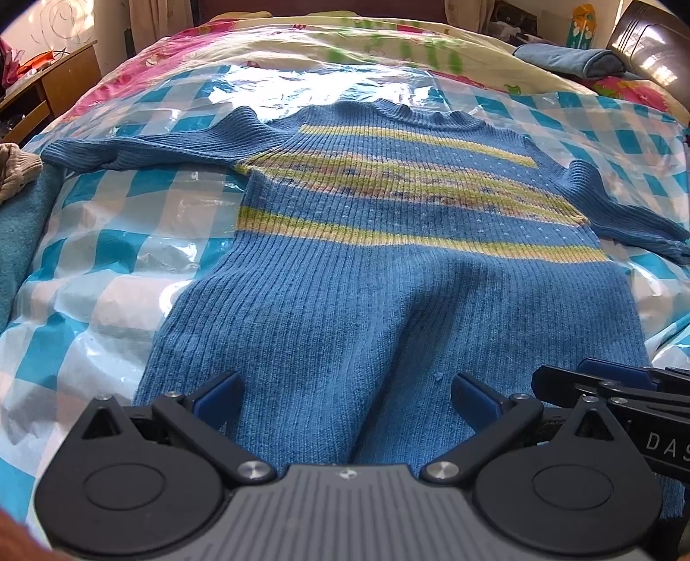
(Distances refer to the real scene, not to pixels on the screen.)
Please determine how far apart the point at (343, 188) and the point at (194, 417) are. Answer in a sentence.

The actual distance between the point at (343, 188) and the point at (194, 417) is close to 239 millimeters.

Checking: how far is the point at (126, 357) from my camera right now? Answer in a sentence.

The point at (126, 357) is at a depth of 150 millimeters.

Depth order question: does the point at (194, 417) come after the point at (343, 188) going away from the camera?

No.

When you look at this photo, can you tell me which of the two, the point at (497, 365) or the point at (104, 444), is positioned farther away from the camera that took it? Answer in a sentence.

Of the point at (497, 365) and the point at (104, 444), the more distant from the viewpoint is the point at (497, 365).

Give me the range from the camera to the point at (337, 326). Answer in a sentence.

Along the camera's viewing axis, the point at (337, 326) is 173 millimeters out.

